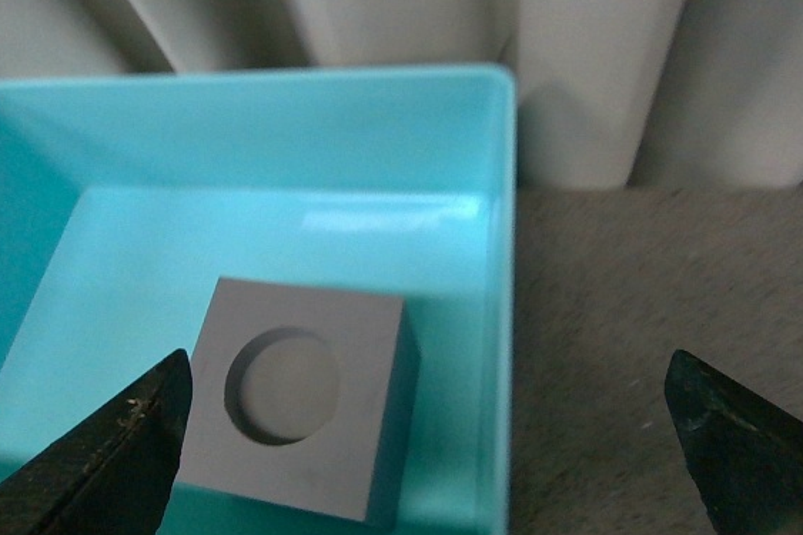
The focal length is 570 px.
If the hand keeps moving straight where it points, how far until the fingertips are level with the box at pixel (x=86, y=206)?
[1] 16 centimetres
[2] 56 centimetres
[3] 29 centimetres
-> 3
how far left-right is the box at pixel (x=86, y=206) relative to the hand
[1] 22 centimetres to the left
[2] 22 centimetres to the right
-> 1
